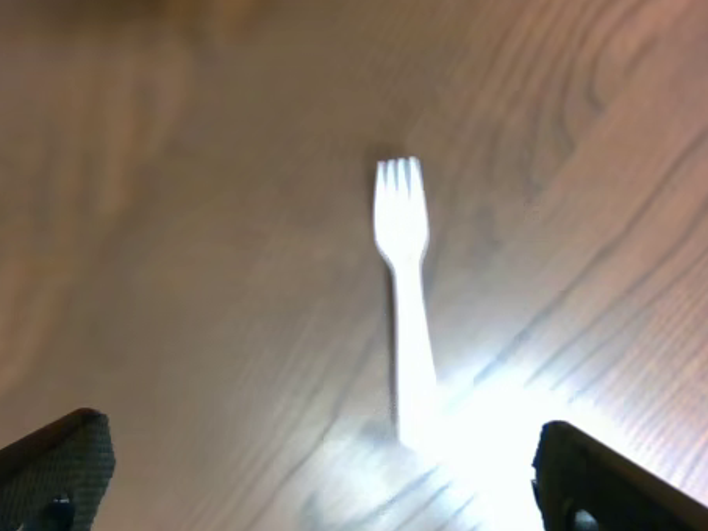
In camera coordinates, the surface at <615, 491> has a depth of 2.9 inches.
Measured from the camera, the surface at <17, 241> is 10.3 inches away.
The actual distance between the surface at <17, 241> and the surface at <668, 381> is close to 14.8 inches.
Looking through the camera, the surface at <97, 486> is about 3.6 inches away.
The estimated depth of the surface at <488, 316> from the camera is 11.4 inches.
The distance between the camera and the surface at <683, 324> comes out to 11.7 inches.
